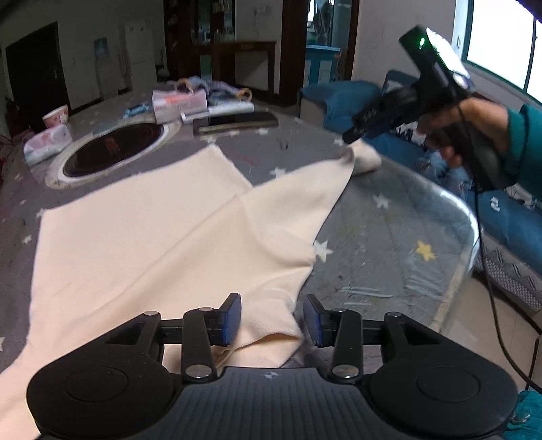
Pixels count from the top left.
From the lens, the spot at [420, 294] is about 19.8 cm away.
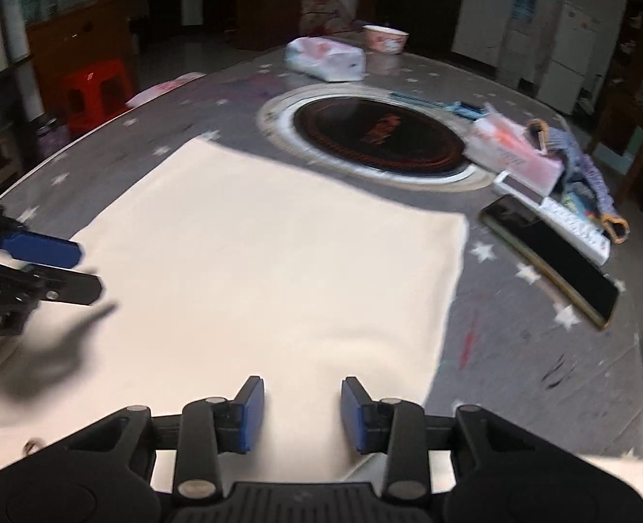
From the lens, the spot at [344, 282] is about 23.8 cm away.
